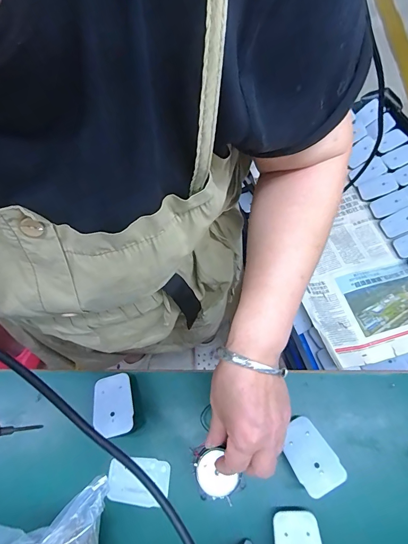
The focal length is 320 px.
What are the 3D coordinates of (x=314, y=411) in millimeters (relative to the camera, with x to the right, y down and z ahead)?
(132, 167, 389)

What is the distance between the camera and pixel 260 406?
265 millimetres

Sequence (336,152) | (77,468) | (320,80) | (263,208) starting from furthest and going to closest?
(77,468) → (263,208) → (336,152) → (320,80)

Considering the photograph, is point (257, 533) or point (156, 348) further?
point (156, 348)

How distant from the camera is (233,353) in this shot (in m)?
0.282

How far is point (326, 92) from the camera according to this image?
0.204 metres

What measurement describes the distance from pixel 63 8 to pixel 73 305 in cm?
17.9

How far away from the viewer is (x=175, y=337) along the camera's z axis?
0.570m

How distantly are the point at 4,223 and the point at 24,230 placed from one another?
12 millimetres

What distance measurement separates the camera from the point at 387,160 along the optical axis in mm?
708

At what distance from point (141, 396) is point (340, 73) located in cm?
38.2

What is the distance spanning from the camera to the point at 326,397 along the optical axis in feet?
1.288

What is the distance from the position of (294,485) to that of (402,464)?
11.8 cm

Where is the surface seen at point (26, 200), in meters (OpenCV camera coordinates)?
(-0.102, -0.041, 0.186)

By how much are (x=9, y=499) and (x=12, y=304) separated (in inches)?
11.85

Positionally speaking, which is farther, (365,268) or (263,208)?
(365,268)

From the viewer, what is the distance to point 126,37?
136mm

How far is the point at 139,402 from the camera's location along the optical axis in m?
0.402

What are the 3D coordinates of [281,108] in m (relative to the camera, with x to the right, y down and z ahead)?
(0.047, -0.099, 0.196)

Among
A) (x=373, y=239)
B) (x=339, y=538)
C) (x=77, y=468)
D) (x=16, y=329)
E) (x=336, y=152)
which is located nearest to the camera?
(x=336, y=152)

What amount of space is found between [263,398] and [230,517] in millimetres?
176

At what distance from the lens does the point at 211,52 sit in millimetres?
134

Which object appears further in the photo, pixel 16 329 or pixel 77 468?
pixel 16 329
